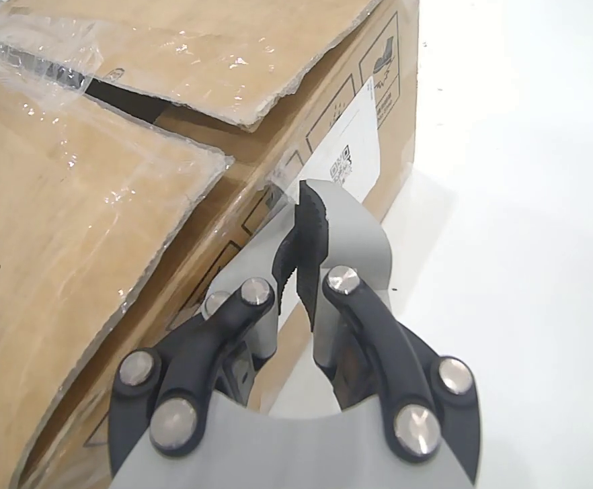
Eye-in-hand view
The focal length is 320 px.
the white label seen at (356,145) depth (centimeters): 15
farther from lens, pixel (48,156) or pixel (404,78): pixel (404,78)
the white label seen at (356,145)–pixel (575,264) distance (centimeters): 17
